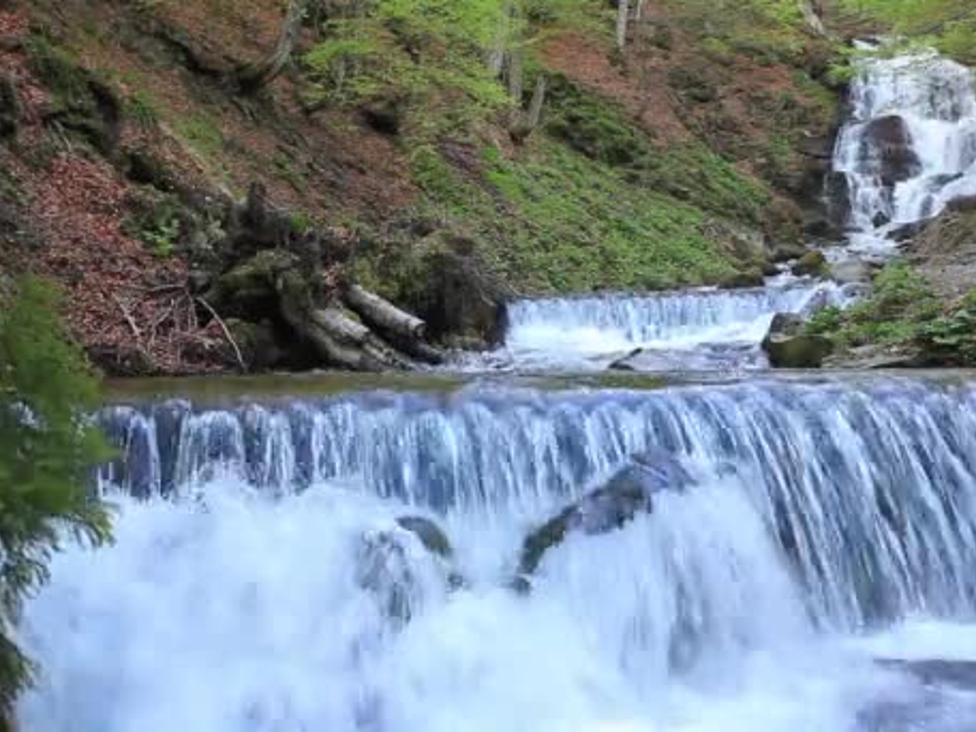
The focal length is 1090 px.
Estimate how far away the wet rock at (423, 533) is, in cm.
672.1
